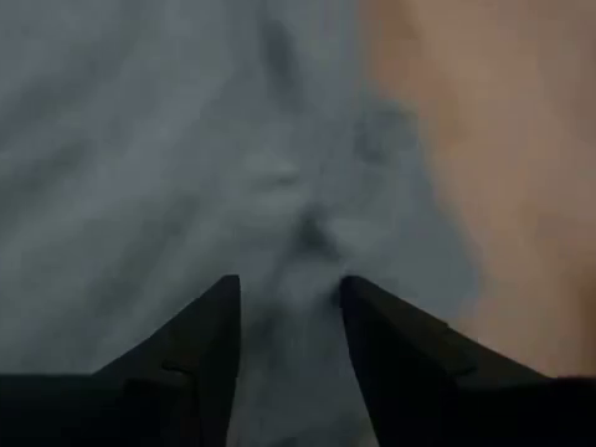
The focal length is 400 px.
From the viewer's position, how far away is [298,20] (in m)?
0.149

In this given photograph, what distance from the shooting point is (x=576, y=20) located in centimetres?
19.9

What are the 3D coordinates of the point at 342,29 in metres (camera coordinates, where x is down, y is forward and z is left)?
(-0.074, 0.155, -0.016)

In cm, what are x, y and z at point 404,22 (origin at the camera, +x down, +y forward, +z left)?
(-8.6, 17.8, -4.5)

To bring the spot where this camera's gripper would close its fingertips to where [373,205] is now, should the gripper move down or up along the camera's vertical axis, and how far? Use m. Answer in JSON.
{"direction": "up", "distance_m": 0.026}

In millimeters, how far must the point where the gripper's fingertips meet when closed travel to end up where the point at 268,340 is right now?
19

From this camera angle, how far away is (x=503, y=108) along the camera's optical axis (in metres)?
0.176

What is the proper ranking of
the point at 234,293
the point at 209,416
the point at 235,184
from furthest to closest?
the point at 235,184 → the point at 234,293 → the point at 209,416

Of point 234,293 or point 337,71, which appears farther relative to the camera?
point 337,71

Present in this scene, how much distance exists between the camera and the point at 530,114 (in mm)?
178

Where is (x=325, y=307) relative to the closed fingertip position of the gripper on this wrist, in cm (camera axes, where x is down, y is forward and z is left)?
(0.6, 1.5, -0.8)

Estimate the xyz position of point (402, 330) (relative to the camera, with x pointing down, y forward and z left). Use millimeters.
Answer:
(20, 76, -19)

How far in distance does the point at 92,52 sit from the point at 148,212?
60 millimetres

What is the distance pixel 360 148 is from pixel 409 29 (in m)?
0.069

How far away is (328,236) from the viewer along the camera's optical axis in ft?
0.427

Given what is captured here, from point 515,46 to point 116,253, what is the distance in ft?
0.617

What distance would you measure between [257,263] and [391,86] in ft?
0.312

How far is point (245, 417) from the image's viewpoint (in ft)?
0.372

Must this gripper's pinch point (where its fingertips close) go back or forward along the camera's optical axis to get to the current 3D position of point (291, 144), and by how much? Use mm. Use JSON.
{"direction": "forward", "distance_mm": 29}

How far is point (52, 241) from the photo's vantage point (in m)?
0.110

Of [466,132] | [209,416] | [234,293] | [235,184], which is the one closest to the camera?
[209,416]

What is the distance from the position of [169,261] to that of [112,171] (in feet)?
0.110

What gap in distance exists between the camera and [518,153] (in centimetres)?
17.1

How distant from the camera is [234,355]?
0.295 ft

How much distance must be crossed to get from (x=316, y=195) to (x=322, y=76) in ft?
0.151

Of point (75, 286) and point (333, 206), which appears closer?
point (75, 286)

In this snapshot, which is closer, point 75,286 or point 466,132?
point 75,286
